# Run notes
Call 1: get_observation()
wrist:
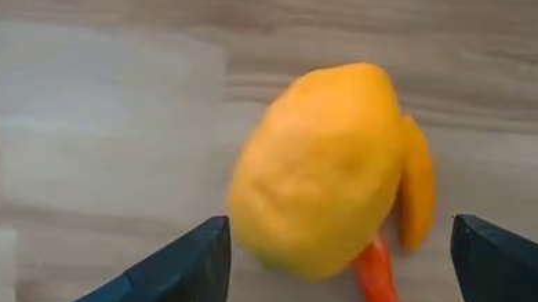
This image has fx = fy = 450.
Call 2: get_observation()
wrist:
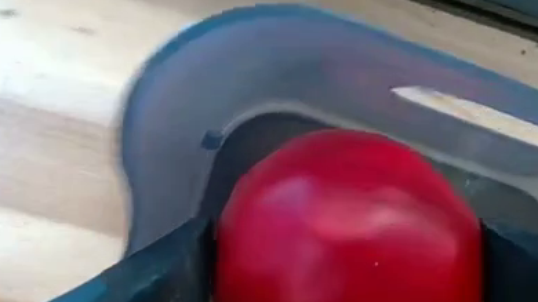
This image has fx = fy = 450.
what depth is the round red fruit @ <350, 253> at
The camera is 3.4 in from the round red fruit @ <350, 253>.
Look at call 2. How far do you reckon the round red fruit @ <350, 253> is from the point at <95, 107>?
About 3.8 in, straight-line.
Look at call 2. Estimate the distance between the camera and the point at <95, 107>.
The point at <95, 107> sits about 5.7 in away.
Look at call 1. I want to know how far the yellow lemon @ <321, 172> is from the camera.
It's 5.4 in away.
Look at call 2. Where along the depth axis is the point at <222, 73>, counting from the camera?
5.6 in or so.
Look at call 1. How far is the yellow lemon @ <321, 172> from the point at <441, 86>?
Around 3.0 in, point to point.
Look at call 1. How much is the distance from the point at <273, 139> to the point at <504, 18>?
Approximately 4.3 in.
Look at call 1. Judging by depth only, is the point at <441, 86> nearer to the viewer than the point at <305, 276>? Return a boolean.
False
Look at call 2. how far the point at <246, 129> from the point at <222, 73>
Best guess: 0.8 in.
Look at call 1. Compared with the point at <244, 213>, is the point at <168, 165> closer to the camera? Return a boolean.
False
